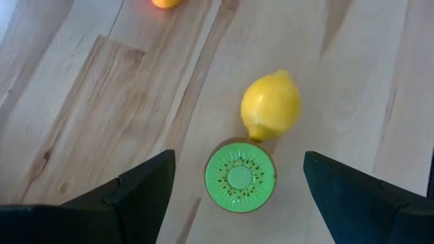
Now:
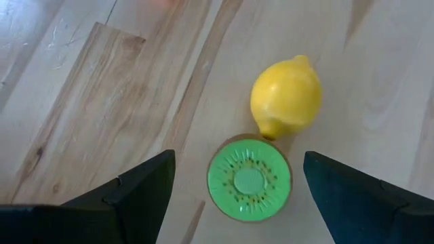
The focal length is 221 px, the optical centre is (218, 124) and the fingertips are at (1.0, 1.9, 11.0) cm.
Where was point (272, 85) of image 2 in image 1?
[259, 96]
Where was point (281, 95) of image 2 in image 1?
[267, 105]
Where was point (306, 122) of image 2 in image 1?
[287, 127]
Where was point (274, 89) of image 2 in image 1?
[261, 99]
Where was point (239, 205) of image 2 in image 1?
[232, 198]
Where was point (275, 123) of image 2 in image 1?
[262, 128]
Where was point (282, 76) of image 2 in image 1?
[267, 89]
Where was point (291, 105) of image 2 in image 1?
[275, 113]
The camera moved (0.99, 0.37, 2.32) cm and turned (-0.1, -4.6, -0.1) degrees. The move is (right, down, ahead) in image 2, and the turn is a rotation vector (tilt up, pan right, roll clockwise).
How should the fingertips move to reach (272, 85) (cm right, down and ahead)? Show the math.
Same point in image 1: (259, 96)
Lens distortion: small
Corrected for the turn = (259, 96) rotated by (0.1, 4.6, 0.1) degrees = (278, 95)
Disparity in y = 95 - 85 = 10 px
Pixels from centre = 95 - 124 = -29 px
Depth = (focal length · move down - pixels from centre · move ahead) / disparity = (221 · 0.37 - (-29) · 2.32) / 10 = (81.77 - (-67.28)) / 10 = 149.05 / 10 = 14.9 cm
Right of the camera = (x - centre x) · depth / focal length = (272 - 218) · 14.9 / 221 = 3.6 cm
Down from the camera = (y - centre y) · depth / focal length = (85 - 124) · 14.9 / 221 = -2.6 cm
Offset = (right, down, depth) - fingertips = (3.6, -2.6, 14.9) - (1.0, 1.9, 11.0) = (2.6, -4.5, 3.9) cm
Between the fingers? no
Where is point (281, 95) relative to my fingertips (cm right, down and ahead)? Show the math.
Same point in image 1: (267, 105)
Lens distortion: small
Corrected for the turn = (267, 105) rotated by (0.1, 4.6, 0.1) degrees = (286, 104)
Disparity in y = 104 - 95 = 9 px, too small to triangulate
Depth ≈ 13.8 cm
Right of the camera = (x - centre x) · depth / focal length = (281 - 218) · 13.8 / 221 = 3.9 cm
Down from the camera = (y - centre y) · depth / focal length = (95 - 124) · 13.8 / 221 = -1.8 cm
Offset = (right, down, depth) - fingertips = (3.9, -1.8, 13.8) - (1.0, 1.9, 11.0) = (2.9, -3.7, 2.8) cm
Between the fingers? no
